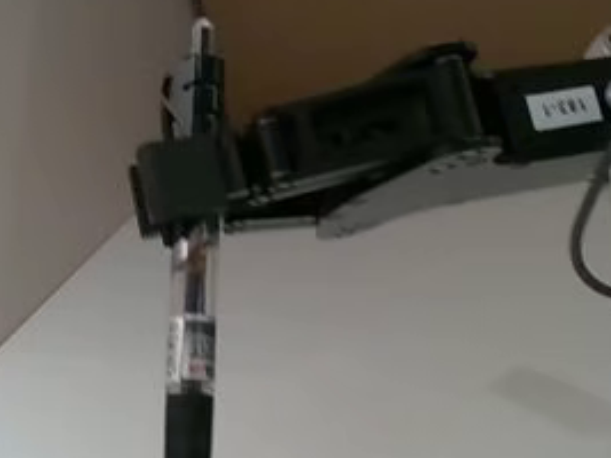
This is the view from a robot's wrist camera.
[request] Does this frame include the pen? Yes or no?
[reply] yes
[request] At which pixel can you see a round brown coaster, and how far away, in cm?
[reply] I don't see a round brown coaster.
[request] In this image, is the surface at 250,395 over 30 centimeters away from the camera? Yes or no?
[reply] yes
